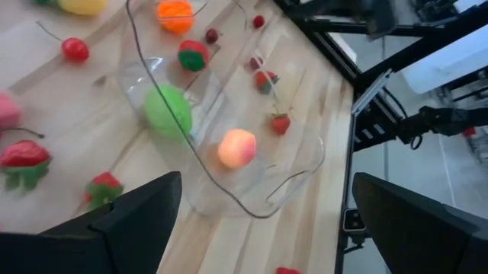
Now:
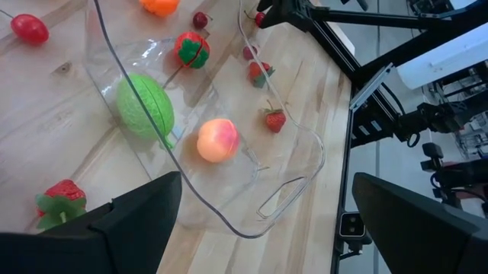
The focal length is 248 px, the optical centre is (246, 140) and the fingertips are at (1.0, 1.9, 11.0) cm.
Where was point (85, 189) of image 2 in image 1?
[121, 179]
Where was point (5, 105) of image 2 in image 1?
[57, 111]
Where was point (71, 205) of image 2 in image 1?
[110, 192]
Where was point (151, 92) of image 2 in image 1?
[173, 100]
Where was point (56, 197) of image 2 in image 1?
[100, 185]
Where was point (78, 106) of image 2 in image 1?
[112, 111]
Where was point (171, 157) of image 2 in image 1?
[193, 151]
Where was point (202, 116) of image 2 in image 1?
[213, 119]
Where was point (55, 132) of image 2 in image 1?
[95, 133]
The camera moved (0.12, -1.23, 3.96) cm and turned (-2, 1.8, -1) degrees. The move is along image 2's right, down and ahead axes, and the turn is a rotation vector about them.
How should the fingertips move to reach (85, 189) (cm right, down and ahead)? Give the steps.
Same point in image 1: (121, 179)
Lens distortion: small
Corrected for the turn = (121, 179) rotated by (2, -1.8, 1) degrees = (111, 168)
Shift in x = 111 - 85 = 26 px
Pixels from centre = 111 - 246 = -135 px
Depth = (focal length * move right - pixels from centre * move ahead) / shift = (248 * 0.12 - (-135) * 3.96) / 26 = (29.76 - (-534.6)) / 26 = 564.36 / 26 = 21.7 cm
Right of the camera ~ -14.3 cm
Down from the camera ~ 4.4 cm
Offset = (right, down, depth) - fingertips = (-14.3, 4.4, 21.7) - (1.0, 1.9, 11.0) = (-15.3, 2.5, 10.7) cm
Between the fingers? no
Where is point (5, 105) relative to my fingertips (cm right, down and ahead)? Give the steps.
Same point in image 1: (57, 111)
Lens distortion: small
Corrected for the turn = (57, 111) rotated by (2, -1.8, 1) degrees = (44, 98)
Shift in x = 44 - 5 = 39 px
Pixels from centre = 44 - 246 = -202 px
Depth = (focal length * move right - pixels from centre * move ahead) / shift = (248 * 0.12 - (-202) * 3.96) / 39 = (29.76 - (-799.92)) / 39 = 829.68 / 39 = 21.3 cm
Right of the camera ~ -20.9 cm
Down from the camera ~ -3.1 cm
Offset = (right, down, depth) - fingertips = (-20.9, -3.1, 21.3) - (1.0, 1.9, 11.0) = (-21.9, -5.0, 10.3) cm
Between the fingers? no
